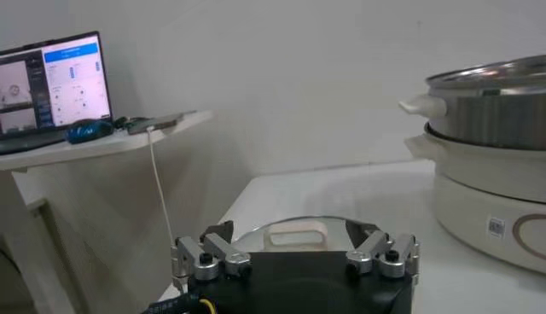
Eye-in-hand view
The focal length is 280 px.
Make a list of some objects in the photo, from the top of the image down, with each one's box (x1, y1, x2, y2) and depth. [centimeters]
1. laptop: [0, 32, 112, 154], 75.5 cm
2. stainless steel steamer pot: [399, 55, 546, 150], 28.5 cm
3. white electric cooker: [399, 55, 546, 273], 30.7 cm
4. smartphone: [127, 111, 195, 135], 47.4 cm
5. blue computer mouse: [65, 119, 114, 144], 48.4 cm

